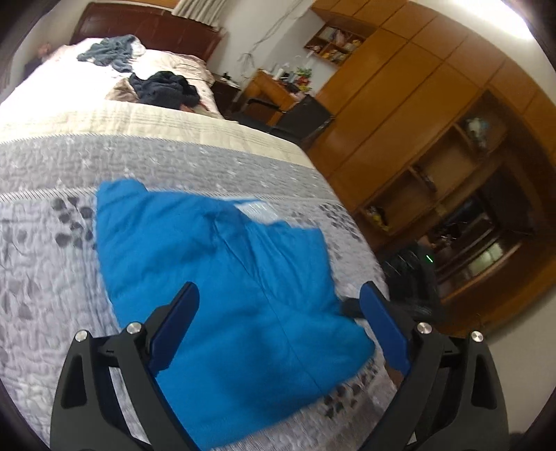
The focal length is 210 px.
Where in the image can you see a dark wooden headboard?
[146,25]

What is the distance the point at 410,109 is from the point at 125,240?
5.850ft

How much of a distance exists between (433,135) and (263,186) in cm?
139.9

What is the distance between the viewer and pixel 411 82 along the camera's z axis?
44.69 inches

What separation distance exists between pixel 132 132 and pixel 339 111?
5.761ft

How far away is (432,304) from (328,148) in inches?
69.55

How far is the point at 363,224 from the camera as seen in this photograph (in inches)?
69.31

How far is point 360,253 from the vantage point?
2.030ft

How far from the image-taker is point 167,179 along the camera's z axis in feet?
1.119

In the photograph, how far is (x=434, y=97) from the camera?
103.8cm

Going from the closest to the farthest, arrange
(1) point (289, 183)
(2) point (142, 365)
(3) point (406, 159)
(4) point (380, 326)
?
1. (2) point (142, 365)
2. (4) point (380, 326)
3. (1) point (289, 183)
4. (3) point (406, 159)

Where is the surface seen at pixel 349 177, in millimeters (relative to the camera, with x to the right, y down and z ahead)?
(567, -417, 1649)

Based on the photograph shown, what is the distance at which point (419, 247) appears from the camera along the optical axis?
0.914 feet

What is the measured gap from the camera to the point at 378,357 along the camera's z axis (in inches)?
15.13

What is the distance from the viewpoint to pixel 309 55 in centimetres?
232.9

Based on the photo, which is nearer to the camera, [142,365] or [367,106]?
[142,365]

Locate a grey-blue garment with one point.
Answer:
(107, 52)

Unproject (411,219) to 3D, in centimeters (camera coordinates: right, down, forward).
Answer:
(109.8, -7.9, 154.7)
